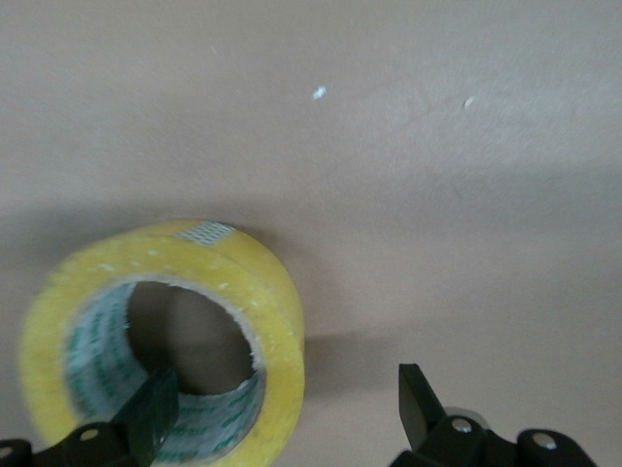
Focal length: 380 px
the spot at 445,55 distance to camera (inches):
6.5
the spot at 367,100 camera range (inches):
6.6
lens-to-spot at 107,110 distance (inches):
6.6
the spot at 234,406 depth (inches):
7.0
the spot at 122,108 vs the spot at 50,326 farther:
spot at 122,108
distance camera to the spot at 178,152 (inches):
6.7
